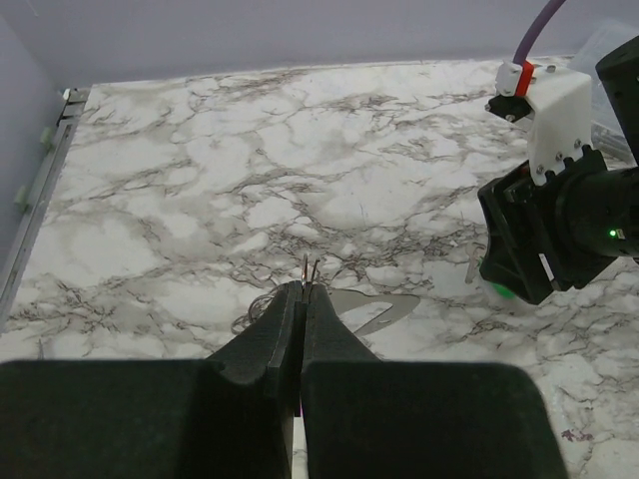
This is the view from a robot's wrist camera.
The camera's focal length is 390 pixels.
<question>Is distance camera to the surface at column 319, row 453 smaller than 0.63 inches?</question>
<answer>No</answer>
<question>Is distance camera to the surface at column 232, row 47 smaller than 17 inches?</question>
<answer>No</answer>
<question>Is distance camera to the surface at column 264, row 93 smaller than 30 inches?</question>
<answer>Yes</answer>
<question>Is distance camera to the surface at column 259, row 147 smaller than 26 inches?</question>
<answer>Yes</answer>
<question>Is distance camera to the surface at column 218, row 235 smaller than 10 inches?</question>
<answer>No</answer>
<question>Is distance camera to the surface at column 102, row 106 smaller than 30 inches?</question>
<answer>Yes</answer>
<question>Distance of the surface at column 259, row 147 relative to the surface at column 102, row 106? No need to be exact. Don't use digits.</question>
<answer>Ten inches</answer>
